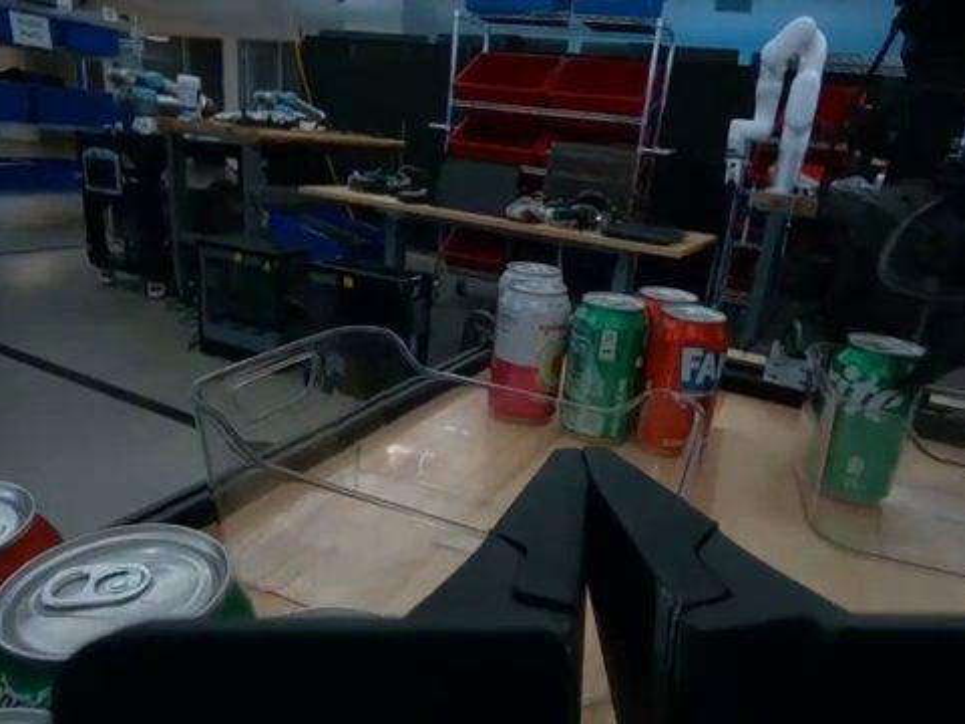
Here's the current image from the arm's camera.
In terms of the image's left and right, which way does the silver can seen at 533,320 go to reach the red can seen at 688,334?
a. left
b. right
b.
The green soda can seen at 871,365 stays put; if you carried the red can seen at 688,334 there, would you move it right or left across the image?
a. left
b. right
b.
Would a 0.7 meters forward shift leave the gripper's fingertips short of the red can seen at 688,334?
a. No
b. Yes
a.
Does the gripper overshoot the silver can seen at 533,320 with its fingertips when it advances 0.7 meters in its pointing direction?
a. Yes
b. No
a.
